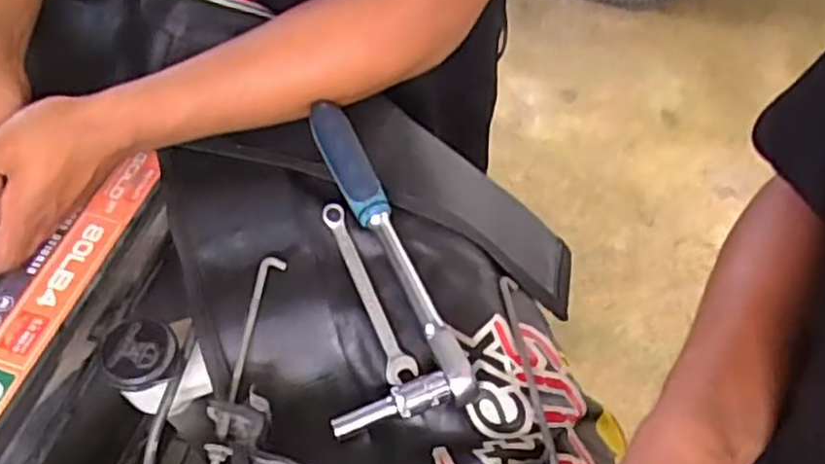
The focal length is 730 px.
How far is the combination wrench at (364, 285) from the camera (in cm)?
49.8
